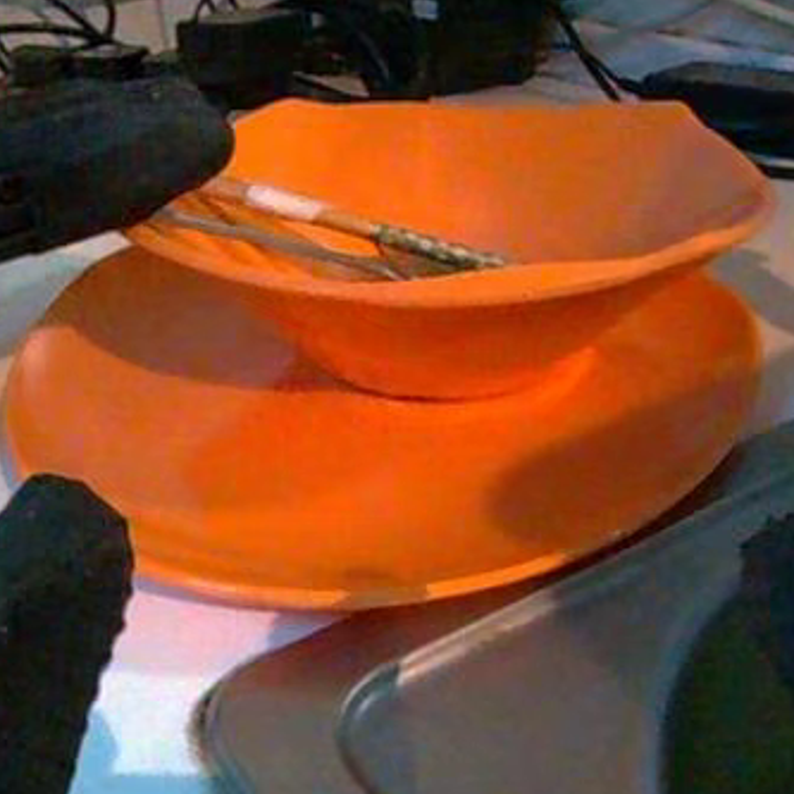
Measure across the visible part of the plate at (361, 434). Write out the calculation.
Real size ≈ 19.5 cm
Edges: (2, 418), (729, 452)
Size in pixels = sqrt((729 - 2)^2 + (452 - 418)^2) = 728 px
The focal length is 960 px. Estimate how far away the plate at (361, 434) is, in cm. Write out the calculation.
Depth = focal length * real size / size in pixels = 960 * 19.5 / 728 = 25.7 cm
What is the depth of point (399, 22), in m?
0.63
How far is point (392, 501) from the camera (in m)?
0.25
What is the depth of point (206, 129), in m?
0.24
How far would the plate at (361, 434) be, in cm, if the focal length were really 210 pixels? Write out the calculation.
Depth = focal length * real size / size in pixels = 210 * 19.5 / 728 = 5.6 cm
